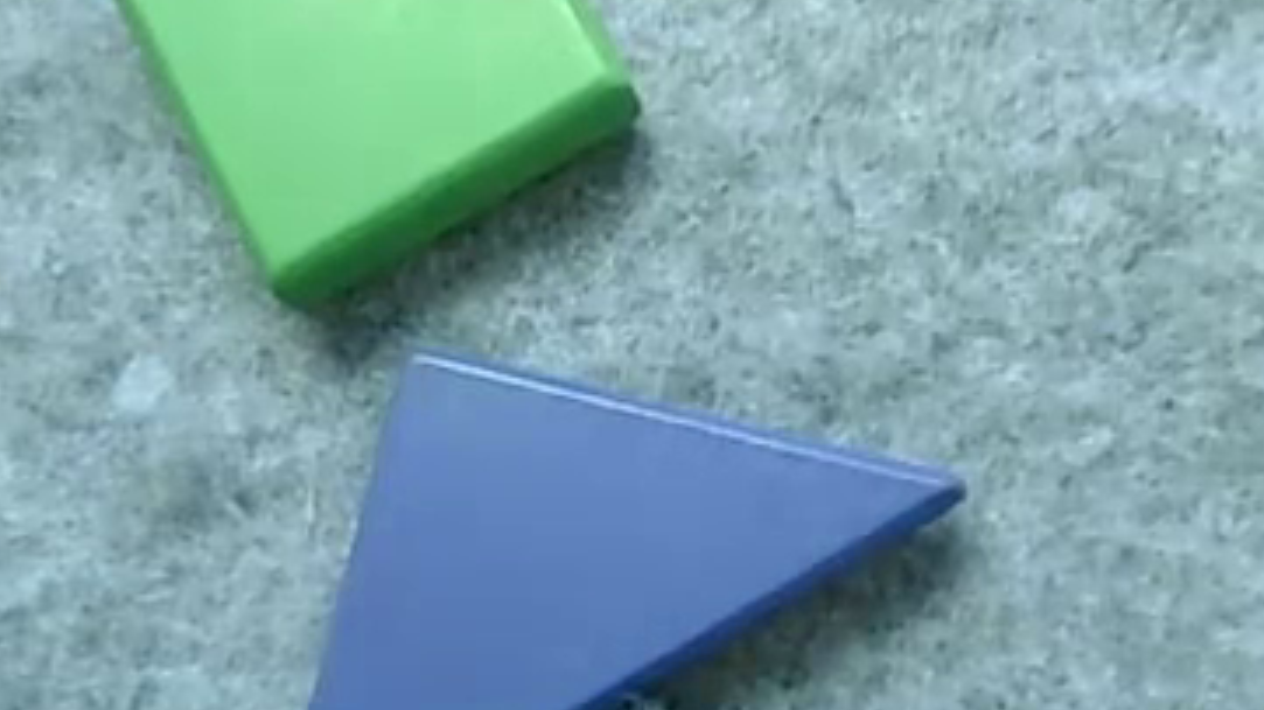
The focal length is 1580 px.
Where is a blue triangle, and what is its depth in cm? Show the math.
Pixel: (565, 536)
Opposite edges: (417, 358), (620, 698)
Span in the image = √((620 − 417)² + (698 − 358)²) = 396 px
Real span ≈ 3.3 cm
Distance = focal length × real span ÷ span in the image = 1580 × 3.3 ÷ 396 = 13.2 cm
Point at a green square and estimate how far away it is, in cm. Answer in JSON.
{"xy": [362, 19], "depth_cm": 13.4}
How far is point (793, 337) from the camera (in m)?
0.137
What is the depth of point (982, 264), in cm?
13.6
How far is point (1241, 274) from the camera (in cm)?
13.4
